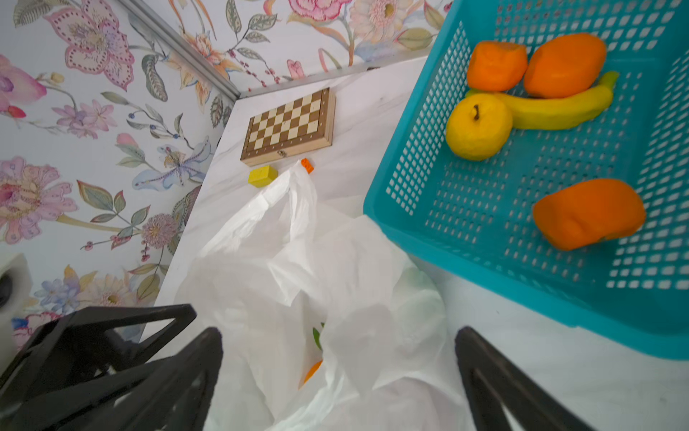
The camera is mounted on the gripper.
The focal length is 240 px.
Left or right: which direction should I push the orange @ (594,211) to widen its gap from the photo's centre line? right
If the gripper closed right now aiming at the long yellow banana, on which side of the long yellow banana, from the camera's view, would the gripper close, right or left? left
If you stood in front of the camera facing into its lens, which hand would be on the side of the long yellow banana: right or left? left
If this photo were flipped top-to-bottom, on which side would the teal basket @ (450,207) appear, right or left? right
